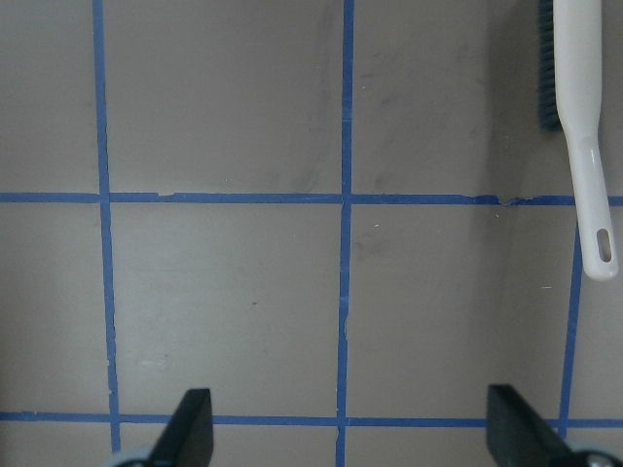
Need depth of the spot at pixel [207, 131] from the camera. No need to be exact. ~45 centimetres.
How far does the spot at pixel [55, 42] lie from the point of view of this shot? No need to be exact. ~44 centimetres.
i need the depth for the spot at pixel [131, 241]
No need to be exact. ~46 centimetres.
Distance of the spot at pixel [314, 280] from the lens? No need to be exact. ~47 centimetres.
